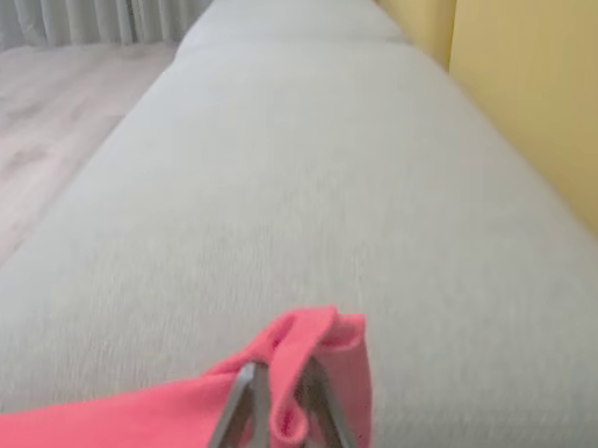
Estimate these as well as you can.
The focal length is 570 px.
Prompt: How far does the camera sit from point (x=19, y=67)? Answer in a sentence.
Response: That's 114.4 inches.

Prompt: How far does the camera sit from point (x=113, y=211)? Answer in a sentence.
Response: That's 21.2 inches.

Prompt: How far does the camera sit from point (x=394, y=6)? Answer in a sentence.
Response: That's 73.6 inches.

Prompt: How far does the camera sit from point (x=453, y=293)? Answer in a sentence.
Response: That's 16.3 inches.

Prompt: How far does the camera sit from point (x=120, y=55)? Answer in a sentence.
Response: That's 121.8 inches.

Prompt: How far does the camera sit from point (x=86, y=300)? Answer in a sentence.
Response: That's 16.2 inches.

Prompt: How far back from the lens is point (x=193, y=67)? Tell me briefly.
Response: 42.4 inches from the camera.

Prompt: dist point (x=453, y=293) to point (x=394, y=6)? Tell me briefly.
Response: Close to 63.8 inches.

